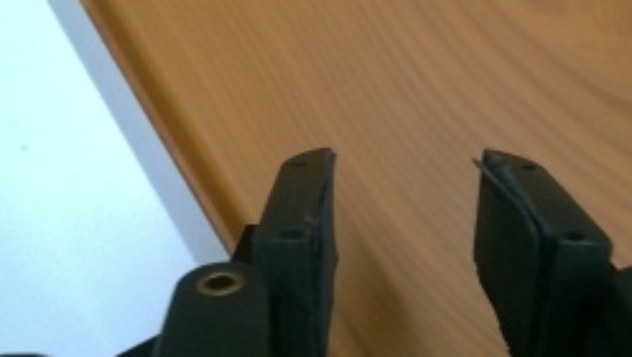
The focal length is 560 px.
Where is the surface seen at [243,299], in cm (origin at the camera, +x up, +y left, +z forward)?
(-1.5, 0.9, 6.8)

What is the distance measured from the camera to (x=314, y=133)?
147mm

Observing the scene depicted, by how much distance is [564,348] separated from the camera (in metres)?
0.07

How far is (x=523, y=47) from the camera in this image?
0.16 meters

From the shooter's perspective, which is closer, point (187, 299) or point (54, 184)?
point (187, 299)

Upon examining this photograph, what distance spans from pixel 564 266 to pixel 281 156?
86 mm

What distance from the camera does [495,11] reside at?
160mm

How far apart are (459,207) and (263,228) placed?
0.08 metres

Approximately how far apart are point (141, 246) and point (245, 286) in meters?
0.07

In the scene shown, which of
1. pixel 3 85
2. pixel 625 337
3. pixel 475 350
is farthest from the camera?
pixel 3 85

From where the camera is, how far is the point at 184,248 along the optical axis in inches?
5.43

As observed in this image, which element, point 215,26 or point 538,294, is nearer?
point 538,294

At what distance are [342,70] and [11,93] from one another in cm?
8.7

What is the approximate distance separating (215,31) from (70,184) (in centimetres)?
5.6

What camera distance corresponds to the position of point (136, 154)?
145 millimetres

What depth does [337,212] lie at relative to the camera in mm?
140

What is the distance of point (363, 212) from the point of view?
0.14 m

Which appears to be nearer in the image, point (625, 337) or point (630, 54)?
point (625, 337)

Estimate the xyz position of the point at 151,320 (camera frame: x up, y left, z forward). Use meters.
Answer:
(-0.033, 0.038, 0.133)

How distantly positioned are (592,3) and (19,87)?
6.47 inches

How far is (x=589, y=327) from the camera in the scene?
0.240 feet

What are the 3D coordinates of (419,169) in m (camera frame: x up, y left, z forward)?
(0.002, -0.027, 0.144)

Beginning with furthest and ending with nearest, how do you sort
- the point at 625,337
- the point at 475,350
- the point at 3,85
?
the point at 3,85, the point at 475,350, the point at 625,337
